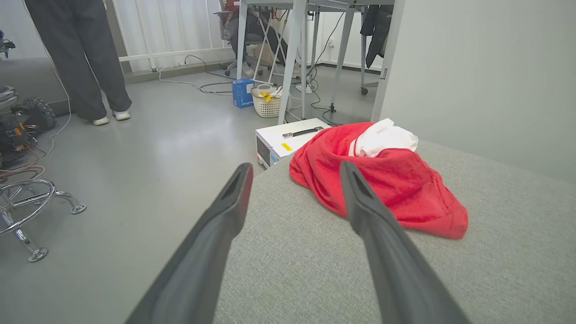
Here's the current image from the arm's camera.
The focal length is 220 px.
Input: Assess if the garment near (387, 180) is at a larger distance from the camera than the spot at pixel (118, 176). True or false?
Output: False.
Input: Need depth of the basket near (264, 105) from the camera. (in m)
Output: The depth is 1.370 m.
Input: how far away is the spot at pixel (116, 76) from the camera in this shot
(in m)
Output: Estimated at 1.271 m.
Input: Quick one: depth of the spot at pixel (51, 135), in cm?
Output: Approximately 125.2 cm.
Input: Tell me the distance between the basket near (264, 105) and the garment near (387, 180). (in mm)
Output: About 1183 mm, straight-line.
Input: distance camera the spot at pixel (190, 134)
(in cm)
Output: I'd say 128.1 cm.
